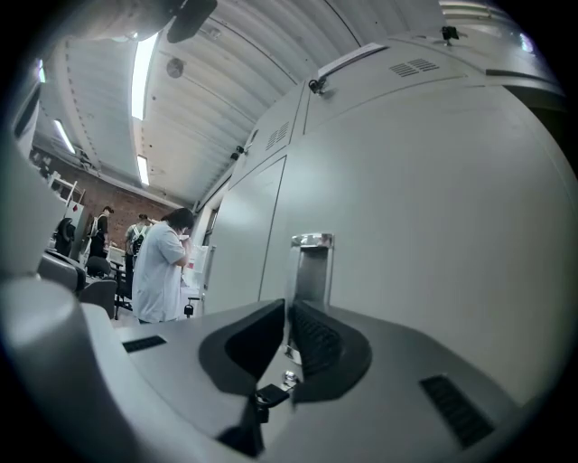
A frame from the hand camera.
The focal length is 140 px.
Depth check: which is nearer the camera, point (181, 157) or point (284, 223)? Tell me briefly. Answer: It's point (284, 223).
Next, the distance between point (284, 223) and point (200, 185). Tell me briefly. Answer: Around 385.3 cm.
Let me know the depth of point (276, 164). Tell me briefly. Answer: It's about 22.0 cm away.
